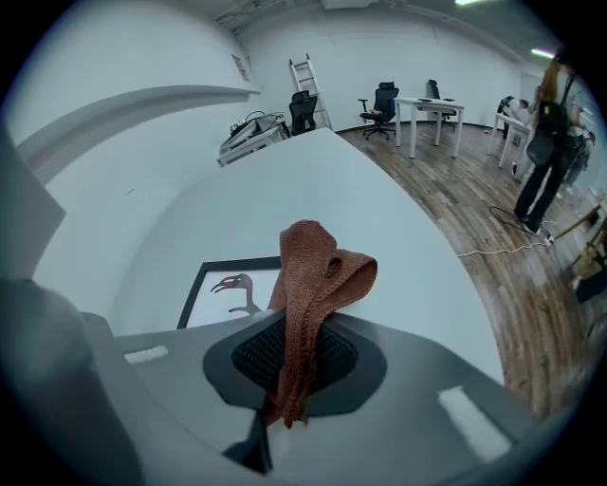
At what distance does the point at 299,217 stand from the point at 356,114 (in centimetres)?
355.0

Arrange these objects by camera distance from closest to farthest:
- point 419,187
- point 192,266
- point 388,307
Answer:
1. point 388,307
2. point 192,266
3. point 419,187

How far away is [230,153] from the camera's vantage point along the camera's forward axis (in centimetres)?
114.7

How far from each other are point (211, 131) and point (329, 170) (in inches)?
61.93

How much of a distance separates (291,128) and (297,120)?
298 mm

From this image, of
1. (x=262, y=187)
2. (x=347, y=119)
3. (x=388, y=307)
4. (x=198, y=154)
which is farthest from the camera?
(x=347, y=119)

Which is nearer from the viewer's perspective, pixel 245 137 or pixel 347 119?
pixel 245 137

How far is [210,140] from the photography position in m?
1.067

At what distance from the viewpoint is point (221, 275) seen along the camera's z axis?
0.174 meters

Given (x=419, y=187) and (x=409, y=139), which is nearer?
(x=419, y=187)

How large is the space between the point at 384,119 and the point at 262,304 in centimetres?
312.3

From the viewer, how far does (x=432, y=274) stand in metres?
0.105

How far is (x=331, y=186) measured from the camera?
0.765ft

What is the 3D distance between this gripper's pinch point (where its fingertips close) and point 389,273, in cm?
9.3

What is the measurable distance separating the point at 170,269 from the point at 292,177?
1.125 feet

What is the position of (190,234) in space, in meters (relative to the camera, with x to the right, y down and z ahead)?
(-0.279, -0.013, 0.304)

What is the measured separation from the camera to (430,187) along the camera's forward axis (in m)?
1.109

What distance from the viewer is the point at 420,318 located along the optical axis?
0.295 ft

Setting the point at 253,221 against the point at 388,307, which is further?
the point at 253,221

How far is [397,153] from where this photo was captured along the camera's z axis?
5.303 feet

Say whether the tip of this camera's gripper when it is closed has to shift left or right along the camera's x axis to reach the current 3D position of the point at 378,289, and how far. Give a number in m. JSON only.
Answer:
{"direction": "right", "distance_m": 0.076}

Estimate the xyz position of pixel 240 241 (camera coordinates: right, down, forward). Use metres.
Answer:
(-0.097, 0.002, 0.215)

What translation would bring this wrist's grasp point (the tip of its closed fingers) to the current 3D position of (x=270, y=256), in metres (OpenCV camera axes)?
(-0.030, -0.033, 0.061)

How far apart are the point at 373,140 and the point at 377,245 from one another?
9.147ft

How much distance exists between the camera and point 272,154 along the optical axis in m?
0.520

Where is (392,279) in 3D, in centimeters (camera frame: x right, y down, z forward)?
(8.3, 3.6, 11.8)
